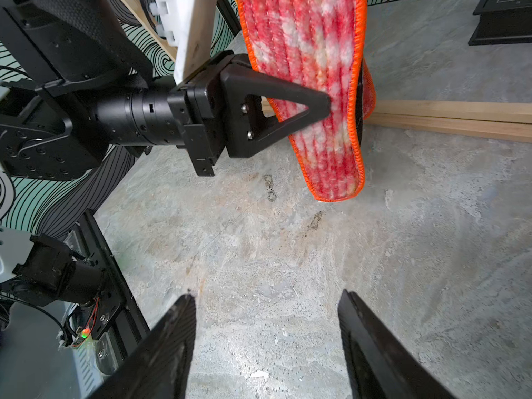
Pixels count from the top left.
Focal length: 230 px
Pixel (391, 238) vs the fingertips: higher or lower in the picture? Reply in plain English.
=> Pixel (391, 238) is higher in the picture.
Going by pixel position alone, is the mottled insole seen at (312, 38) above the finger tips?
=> Yes.
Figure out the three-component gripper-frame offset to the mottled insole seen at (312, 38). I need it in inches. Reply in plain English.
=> To get to the mottled insole seen at (312, 38): 1.2 inches to the right, 4.0 inches up and 4.4 inches forward.
